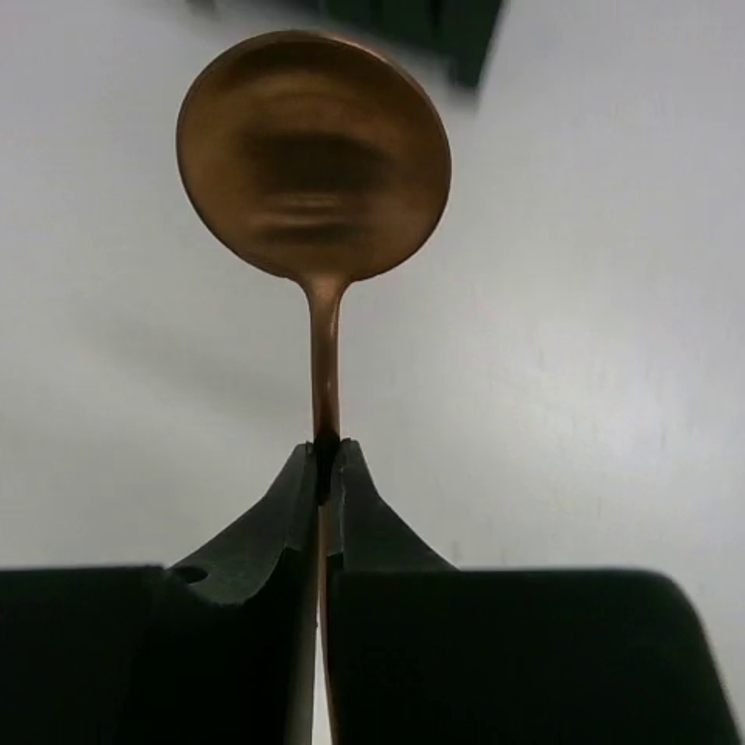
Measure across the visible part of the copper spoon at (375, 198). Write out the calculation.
Real size: about 4.4 cm
Opposite edges: (250, 263), (449, 160)
Size in pixels = sqrt((449 - 250)^2 + (263 - 160)^2) = 224 px
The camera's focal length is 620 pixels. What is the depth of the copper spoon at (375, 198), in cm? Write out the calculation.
Depth = focal length * real size / size in pixels = 620 * 4.4 / 224 = 12.2 cm
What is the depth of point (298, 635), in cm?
4.5
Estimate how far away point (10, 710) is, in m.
0.029
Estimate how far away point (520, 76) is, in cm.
32.3
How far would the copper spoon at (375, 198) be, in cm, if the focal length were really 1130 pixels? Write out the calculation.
Depth = focal length * real size / size in pixels = 1130 * 4.4 / 224 = 22.2 cm
